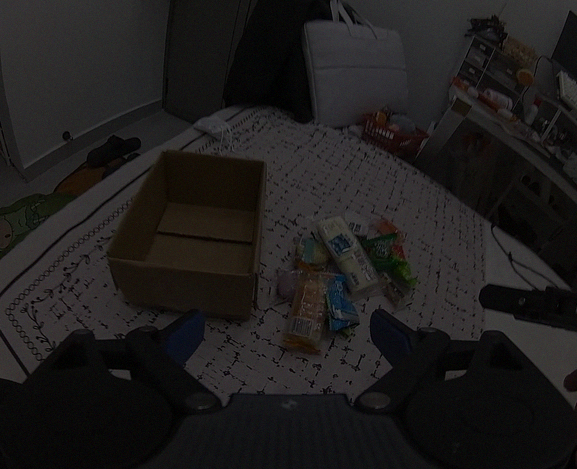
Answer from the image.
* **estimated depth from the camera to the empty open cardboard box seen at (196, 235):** 40.0 cm.
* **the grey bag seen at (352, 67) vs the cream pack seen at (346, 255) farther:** The grey bag.
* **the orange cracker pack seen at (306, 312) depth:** 31.8 cm.
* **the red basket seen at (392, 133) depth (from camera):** 65.2 cm.
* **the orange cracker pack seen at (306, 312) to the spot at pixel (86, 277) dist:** 28.6 cm.
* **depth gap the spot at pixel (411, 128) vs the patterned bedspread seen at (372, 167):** 11.2 cm.
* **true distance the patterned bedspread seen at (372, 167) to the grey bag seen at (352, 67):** 28.2 cm.
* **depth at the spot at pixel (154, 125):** 142.6 cm.
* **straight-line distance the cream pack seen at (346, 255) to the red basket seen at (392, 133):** 41.1 cm.
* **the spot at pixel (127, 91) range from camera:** 126.2 cm.
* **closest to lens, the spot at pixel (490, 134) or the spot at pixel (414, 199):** The spot at pixel (414, 199).
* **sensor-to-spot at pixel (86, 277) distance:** 32.4 cm.
